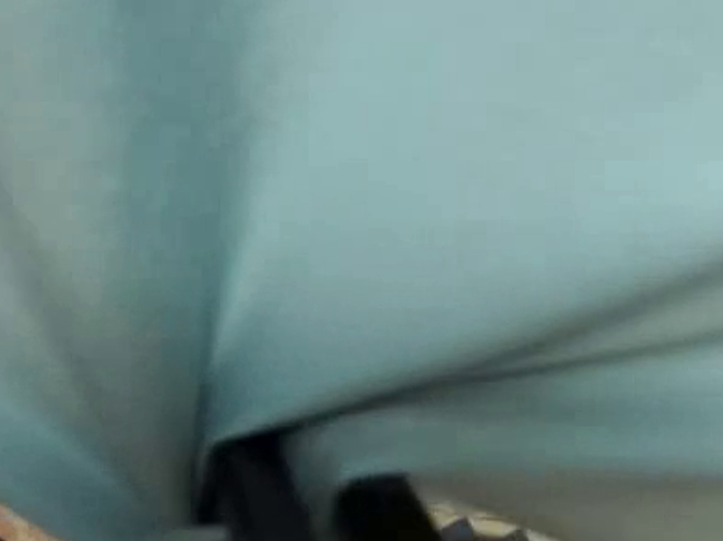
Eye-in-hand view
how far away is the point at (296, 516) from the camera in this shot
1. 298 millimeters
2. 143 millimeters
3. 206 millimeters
2

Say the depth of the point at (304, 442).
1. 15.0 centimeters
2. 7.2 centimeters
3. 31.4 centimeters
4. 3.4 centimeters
1

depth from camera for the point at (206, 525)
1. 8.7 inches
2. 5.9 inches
2

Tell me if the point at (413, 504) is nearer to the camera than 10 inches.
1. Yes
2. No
1

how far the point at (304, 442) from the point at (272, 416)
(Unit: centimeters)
0.5 centimeters

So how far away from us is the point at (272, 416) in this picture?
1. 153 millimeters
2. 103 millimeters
1

